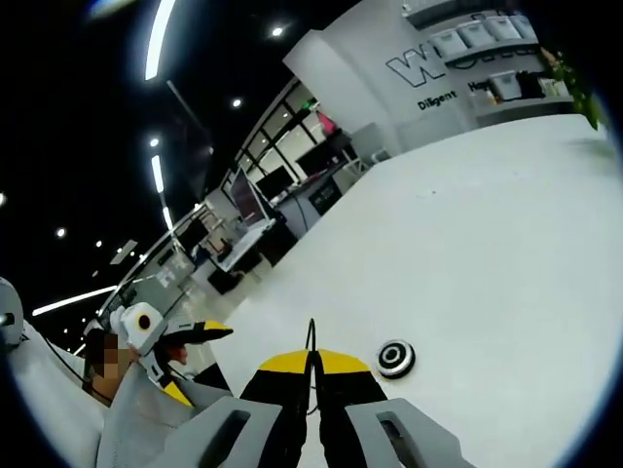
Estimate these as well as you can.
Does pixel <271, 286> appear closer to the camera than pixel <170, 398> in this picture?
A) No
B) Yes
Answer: A
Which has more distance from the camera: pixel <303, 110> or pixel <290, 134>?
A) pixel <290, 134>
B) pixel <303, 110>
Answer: A
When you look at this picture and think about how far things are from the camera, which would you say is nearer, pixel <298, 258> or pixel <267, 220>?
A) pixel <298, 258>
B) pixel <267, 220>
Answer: A
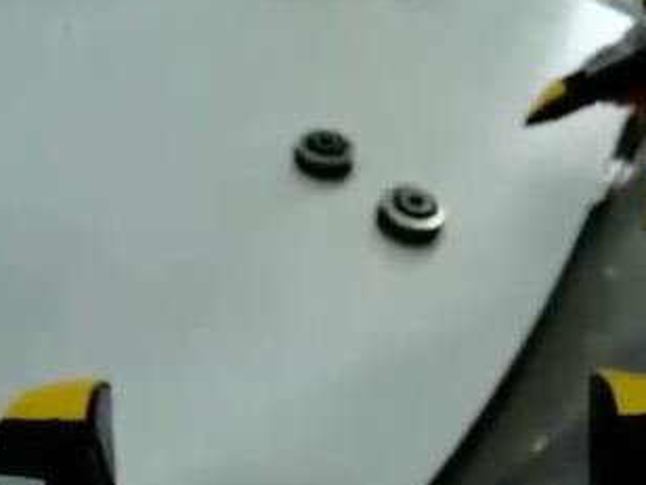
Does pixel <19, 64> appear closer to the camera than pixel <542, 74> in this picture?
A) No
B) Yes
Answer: B
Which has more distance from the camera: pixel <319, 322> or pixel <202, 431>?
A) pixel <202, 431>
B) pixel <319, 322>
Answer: B
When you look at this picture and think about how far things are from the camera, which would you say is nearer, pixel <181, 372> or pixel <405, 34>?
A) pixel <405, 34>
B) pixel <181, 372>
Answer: B
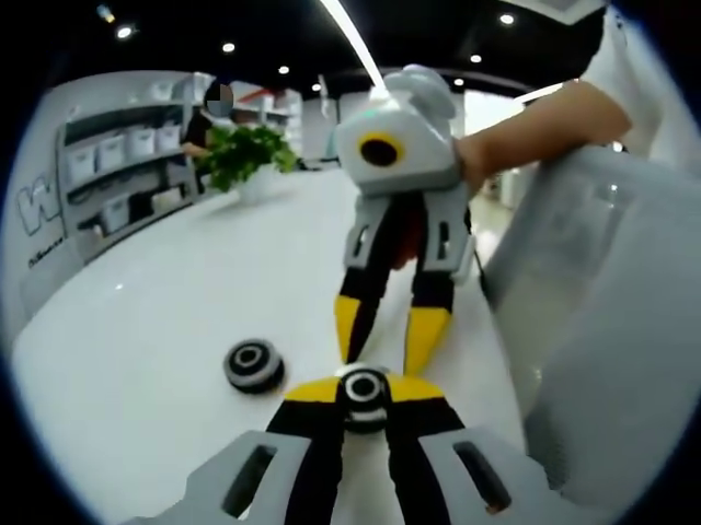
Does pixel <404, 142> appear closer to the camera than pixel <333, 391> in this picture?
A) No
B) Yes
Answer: A
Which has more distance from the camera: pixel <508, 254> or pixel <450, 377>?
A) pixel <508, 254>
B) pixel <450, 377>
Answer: A
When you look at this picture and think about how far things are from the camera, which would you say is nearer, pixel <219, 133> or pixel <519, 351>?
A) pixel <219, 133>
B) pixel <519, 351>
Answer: B
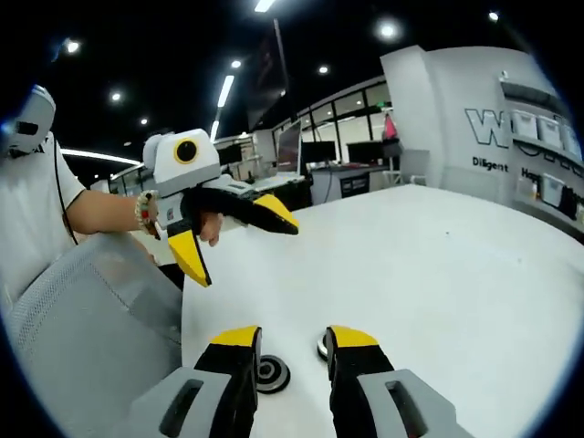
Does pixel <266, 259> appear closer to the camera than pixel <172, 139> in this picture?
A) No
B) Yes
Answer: A
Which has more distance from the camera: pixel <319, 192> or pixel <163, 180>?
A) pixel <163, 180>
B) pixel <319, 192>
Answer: B
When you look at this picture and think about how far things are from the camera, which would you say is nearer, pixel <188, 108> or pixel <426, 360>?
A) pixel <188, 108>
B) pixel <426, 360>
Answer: B
